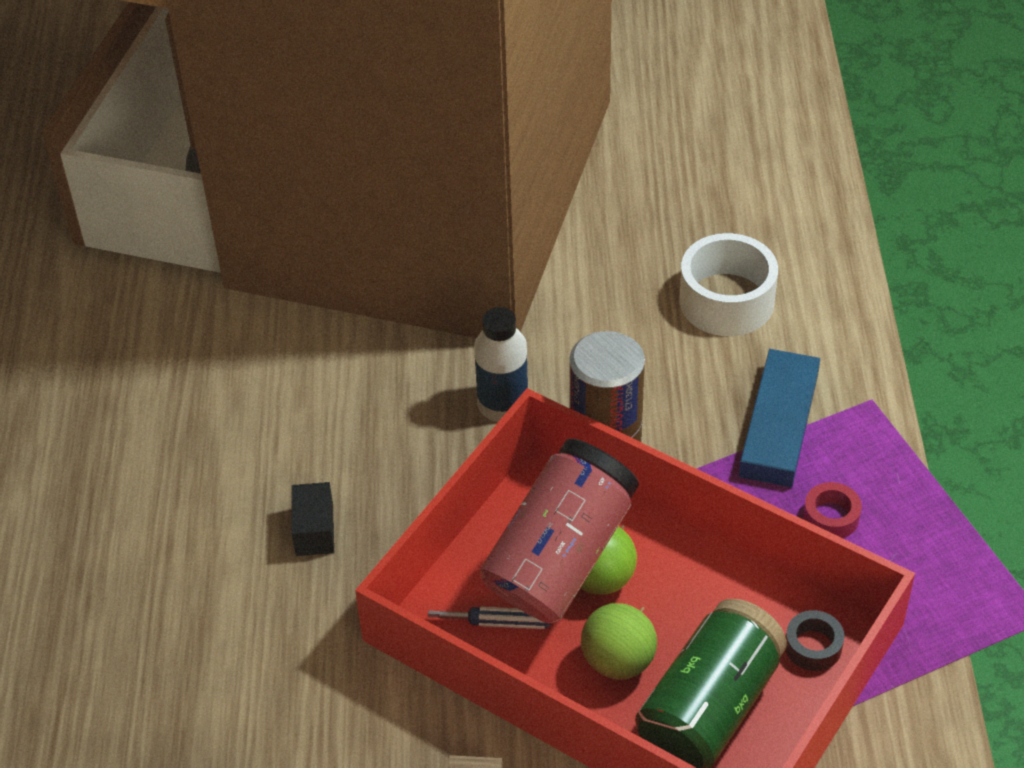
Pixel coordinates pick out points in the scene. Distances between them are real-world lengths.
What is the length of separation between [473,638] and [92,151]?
65.1 centimetres

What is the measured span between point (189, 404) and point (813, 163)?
0.699 metres

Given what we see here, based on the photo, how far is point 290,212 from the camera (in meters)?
1.807

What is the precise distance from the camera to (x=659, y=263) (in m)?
1.926

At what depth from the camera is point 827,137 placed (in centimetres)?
204.3

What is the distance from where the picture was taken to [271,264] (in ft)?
6.138

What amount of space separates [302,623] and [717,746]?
380 mm

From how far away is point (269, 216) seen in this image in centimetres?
182.0

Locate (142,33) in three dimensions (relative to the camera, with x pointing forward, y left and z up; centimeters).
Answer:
(197.7, 38.0, 36.1)

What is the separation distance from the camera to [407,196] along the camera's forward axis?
1.746 m

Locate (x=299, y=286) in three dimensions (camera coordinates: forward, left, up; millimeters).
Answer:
(1884, 208, 96)

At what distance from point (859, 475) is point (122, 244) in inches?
30.18

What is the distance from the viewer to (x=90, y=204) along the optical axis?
74.88 inches

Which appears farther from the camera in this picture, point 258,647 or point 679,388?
point 679,388

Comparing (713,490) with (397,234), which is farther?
(397,234)

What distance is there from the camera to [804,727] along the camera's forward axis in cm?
156.6

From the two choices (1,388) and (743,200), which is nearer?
(1,388)
